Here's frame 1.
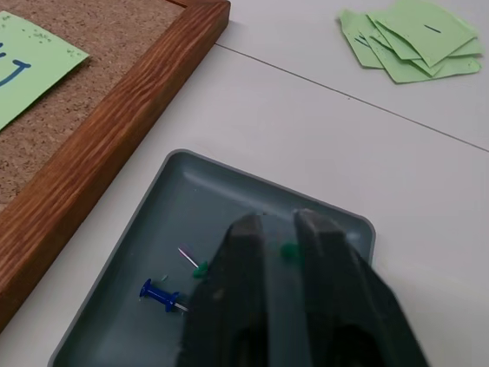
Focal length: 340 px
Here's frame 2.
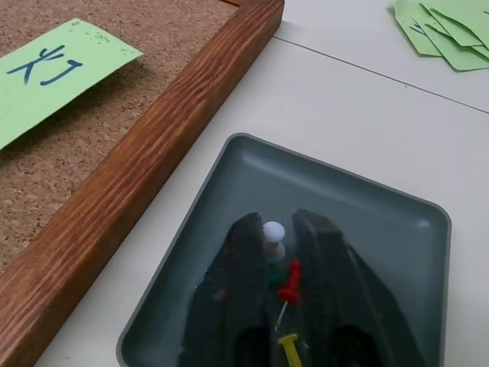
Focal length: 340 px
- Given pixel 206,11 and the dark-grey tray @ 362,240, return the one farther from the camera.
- pixel 206,11
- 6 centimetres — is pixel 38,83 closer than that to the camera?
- nope
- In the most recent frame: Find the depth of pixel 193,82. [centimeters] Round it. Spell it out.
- fifteen centimetres
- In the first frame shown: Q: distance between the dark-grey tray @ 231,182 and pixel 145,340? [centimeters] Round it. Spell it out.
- seven centimetres
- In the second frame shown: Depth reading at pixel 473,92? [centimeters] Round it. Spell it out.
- nineteen centimetres
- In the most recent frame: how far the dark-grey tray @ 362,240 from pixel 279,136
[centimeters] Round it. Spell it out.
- six centimetres
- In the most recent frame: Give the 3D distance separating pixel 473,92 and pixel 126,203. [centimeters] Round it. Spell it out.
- nineteen centimetres
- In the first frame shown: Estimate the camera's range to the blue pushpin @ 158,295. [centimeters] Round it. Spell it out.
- twelve centimetres
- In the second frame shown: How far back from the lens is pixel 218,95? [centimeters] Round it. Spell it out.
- fifteen centimetres
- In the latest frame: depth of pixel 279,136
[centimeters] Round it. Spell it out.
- fifteen centimetres
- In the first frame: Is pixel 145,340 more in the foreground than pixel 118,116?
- yep
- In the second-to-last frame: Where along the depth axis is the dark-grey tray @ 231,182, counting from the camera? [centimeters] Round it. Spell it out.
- fourteen centimetres
